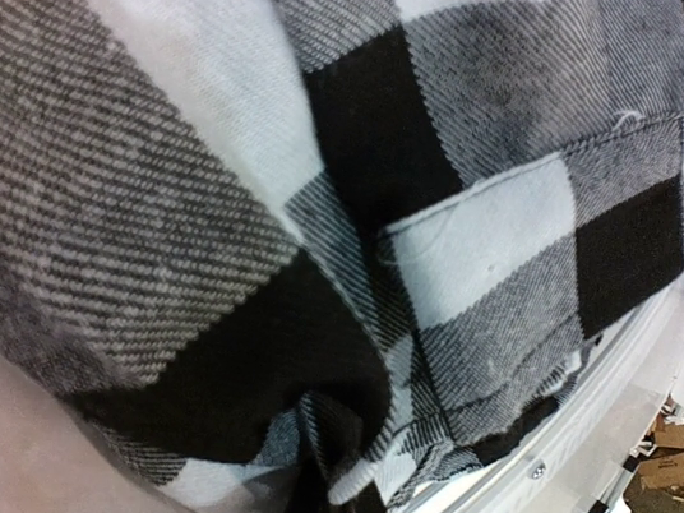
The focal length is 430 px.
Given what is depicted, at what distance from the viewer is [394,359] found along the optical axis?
72mm

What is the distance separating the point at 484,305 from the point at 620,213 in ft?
0.127

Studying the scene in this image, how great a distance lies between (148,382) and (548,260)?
0.068 metres

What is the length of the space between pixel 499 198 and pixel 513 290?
0.054 ft

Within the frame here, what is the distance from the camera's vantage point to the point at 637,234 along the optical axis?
8.0cm

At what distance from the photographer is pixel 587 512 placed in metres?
0.500

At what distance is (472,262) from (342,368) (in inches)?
1.03

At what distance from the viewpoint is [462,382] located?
73 millimetres

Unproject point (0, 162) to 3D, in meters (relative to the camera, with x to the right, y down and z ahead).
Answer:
(-0.038, -0.010, 0.037)

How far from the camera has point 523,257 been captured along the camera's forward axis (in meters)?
0.070

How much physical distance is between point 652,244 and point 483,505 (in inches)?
5.80

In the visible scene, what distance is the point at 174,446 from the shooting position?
60 mm

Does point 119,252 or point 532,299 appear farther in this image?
point 532,299

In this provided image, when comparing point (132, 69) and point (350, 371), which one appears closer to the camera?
point (132, 69)

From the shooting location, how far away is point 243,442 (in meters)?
0.067

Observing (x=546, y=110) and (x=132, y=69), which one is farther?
(x=546, y=110)

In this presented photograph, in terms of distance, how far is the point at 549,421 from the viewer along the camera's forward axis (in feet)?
0.606

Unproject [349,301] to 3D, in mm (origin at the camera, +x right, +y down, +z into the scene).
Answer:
(1, 7, 64)

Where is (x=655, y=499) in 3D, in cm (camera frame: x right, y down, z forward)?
(323.0, 249.8, 318.4)

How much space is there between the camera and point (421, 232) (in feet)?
0.207
